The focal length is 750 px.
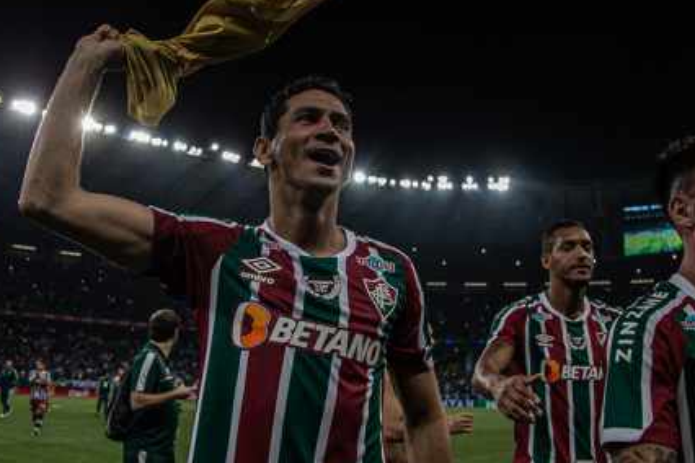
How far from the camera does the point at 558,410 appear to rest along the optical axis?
566cm

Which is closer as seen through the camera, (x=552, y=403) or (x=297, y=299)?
(x=297, y=299)

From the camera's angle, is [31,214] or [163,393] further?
[163,393]

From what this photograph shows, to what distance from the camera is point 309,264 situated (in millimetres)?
2739

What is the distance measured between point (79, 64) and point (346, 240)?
119 centimetres

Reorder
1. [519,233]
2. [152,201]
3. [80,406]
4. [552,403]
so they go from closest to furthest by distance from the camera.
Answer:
1. [552,403]
2. [80,406]
3. [152,201]
4. [519,233]

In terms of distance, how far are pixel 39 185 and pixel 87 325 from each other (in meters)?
55.8

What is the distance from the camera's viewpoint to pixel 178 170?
156 feet

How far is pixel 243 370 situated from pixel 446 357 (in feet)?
199

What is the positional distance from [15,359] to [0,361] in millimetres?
1021

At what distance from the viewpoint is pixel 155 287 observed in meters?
57.6

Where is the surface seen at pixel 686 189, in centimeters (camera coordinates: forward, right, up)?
(297, 130, 16)

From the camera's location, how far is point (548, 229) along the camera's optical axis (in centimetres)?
633

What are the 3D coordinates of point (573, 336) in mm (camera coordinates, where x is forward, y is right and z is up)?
(5902, 1744, -815)

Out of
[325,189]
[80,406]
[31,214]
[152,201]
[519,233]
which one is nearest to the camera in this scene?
[31,214]

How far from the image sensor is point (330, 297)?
8.77 ft

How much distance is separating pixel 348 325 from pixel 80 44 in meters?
1.36

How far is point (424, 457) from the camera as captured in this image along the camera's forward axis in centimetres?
292

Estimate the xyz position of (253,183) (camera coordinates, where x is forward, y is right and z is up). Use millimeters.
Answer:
(50702, -6405, 3276)

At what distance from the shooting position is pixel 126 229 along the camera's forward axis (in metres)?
2.47

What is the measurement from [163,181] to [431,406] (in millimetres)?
46985

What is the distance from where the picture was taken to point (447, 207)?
196 feet

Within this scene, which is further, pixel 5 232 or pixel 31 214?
pixel 5 232
